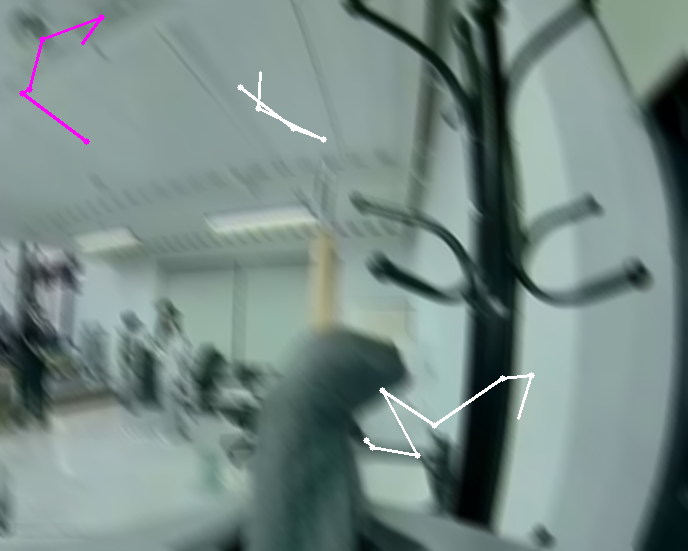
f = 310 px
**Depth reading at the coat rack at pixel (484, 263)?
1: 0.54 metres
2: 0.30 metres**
2: 0.30 metres

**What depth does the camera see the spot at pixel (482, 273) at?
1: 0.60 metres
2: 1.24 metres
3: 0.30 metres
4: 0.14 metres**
3: 0.30 metres

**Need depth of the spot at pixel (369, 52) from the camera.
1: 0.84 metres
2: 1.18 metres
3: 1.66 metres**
3: 1.66 metres

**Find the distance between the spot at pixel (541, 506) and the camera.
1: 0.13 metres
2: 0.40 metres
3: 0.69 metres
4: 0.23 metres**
2: 0.40 metres

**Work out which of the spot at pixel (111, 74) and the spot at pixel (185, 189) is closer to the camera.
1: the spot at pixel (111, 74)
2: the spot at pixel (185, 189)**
1: the spot at pixel (111, 74)

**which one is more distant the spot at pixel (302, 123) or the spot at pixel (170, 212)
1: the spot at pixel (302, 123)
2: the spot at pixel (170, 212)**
2: the spot at pixel (170, 212)

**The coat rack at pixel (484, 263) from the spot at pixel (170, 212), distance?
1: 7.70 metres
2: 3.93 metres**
2: 3.93 metres

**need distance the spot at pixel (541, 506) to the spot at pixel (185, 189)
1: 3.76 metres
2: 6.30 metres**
1: 3.76 metres

